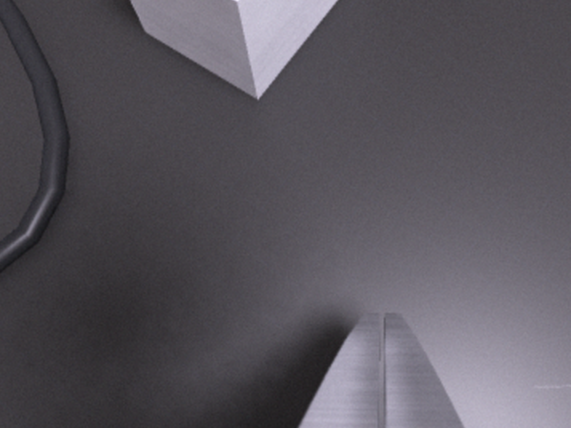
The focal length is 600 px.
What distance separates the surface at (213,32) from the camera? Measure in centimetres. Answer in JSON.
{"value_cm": 14.4}
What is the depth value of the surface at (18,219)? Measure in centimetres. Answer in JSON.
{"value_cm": 16.0}
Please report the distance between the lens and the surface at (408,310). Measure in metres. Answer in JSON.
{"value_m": 0.147}
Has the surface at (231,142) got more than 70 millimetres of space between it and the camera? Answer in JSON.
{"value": true}
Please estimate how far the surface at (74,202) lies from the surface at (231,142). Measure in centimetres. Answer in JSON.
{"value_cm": 4.1}
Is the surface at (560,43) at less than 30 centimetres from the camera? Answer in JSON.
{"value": true}
